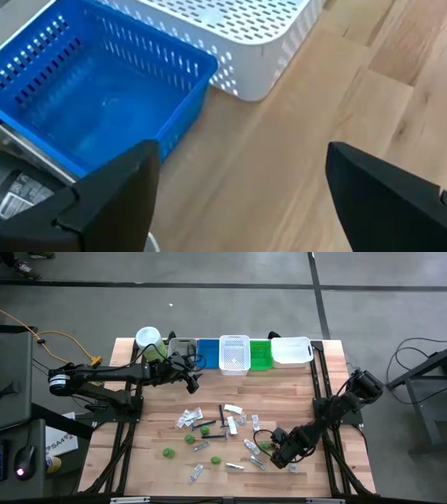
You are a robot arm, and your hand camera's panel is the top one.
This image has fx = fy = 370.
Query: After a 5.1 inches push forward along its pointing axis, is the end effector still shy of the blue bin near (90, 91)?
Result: yes
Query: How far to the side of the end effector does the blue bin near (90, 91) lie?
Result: For the blue bin near (90, 91): 4.5 inches to the left.
